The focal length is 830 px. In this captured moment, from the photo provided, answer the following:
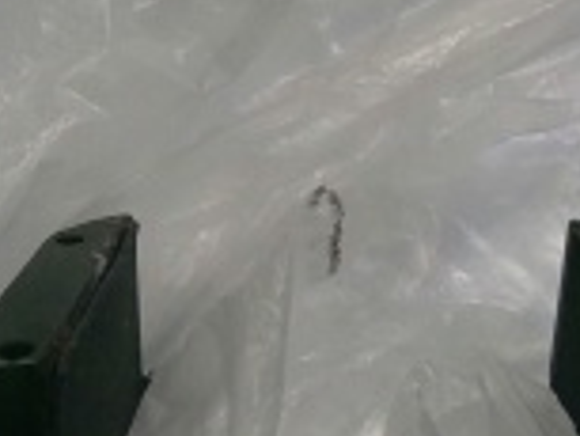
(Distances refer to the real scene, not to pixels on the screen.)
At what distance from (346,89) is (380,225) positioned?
0.086 ft

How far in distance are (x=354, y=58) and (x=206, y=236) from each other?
0.043 meters

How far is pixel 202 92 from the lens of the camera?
12.8 cm

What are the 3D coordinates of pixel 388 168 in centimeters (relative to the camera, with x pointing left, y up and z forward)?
(-1.4, 0.7, 12.0)

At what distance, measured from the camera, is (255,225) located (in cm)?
11.1

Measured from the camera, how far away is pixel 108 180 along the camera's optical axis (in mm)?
116

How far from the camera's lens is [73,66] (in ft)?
0.421

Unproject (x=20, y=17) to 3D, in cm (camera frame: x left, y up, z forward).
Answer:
(4.4, 3.2, 13.2)

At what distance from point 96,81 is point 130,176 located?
2.0 cm

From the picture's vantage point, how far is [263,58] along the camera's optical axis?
134 mm

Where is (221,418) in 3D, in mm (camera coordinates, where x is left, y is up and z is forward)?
(8, -24, 96)

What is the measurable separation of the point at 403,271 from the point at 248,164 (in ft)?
0.088

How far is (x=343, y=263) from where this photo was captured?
11.0cm

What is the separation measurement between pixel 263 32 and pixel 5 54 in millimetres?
42

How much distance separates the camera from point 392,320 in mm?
105

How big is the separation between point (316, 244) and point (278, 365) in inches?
0.75

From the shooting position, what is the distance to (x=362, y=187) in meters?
0.117

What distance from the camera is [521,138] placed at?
125 mm
